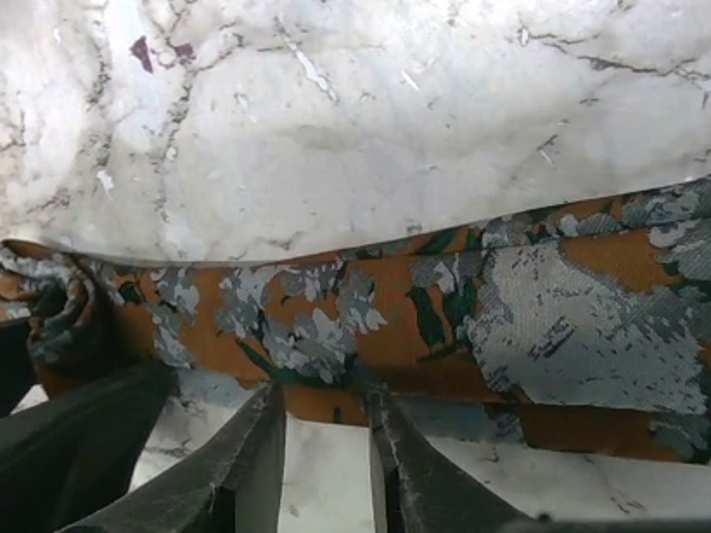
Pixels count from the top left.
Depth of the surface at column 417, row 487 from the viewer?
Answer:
That's 9.0cm.
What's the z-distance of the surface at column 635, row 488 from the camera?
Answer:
It's 13.6cm away.
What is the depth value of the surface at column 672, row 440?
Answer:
It's roughly 11.9cm from the lens.
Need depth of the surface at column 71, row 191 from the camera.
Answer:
Its depth is about 22.6cm.
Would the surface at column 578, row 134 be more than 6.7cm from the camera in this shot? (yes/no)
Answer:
Yes.
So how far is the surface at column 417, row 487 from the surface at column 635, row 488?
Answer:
I'd say 6.9cm.
